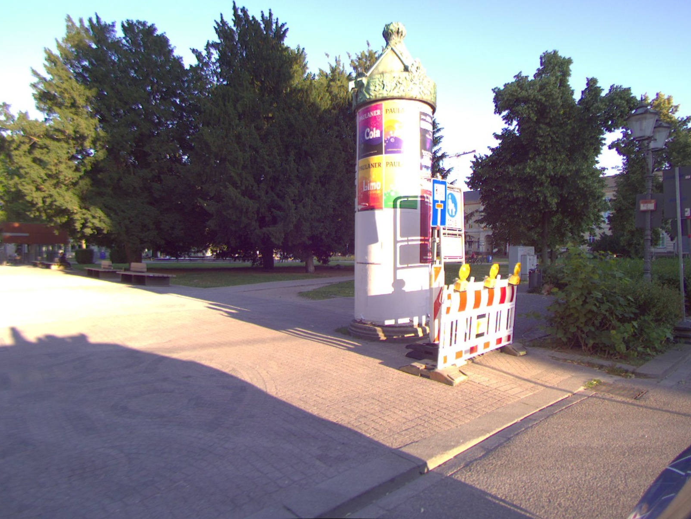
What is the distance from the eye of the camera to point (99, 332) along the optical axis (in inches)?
271

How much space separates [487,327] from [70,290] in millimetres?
12524

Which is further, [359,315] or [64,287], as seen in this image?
[64,287]

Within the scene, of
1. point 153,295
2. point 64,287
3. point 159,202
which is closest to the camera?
point 153,295

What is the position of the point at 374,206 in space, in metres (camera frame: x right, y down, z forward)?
(0.49, -0.86, 7.17)

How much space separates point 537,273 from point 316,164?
10717mm

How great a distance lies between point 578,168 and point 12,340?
25.2 metres

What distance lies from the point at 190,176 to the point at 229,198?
133 inches

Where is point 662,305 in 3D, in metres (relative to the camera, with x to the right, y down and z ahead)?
(4.88, 0.67, 6.73)

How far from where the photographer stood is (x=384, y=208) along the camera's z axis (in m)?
7.09

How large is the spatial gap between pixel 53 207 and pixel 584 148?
30.9 meters

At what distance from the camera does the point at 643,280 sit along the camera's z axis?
23.3ft

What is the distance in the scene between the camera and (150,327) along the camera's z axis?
7381 mm

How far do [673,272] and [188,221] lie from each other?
24.3 metres

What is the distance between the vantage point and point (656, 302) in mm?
6808

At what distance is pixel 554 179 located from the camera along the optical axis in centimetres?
2385

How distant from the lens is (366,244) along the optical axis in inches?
287

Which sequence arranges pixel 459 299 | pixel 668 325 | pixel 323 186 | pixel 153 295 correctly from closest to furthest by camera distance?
1. pixel 459 299
2. pixel 668 325
3. pixel 153 295
4. pixel 323 186

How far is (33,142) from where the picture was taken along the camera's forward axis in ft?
84.2

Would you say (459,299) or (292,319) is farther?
(292,319)

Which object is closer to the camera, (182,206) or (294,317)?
(294,317)

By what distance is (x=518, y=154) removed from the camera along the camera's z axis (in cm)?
2606

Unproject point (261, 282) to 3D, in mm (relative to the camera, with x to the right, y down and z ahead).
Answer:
(-3346, 862, 17017)
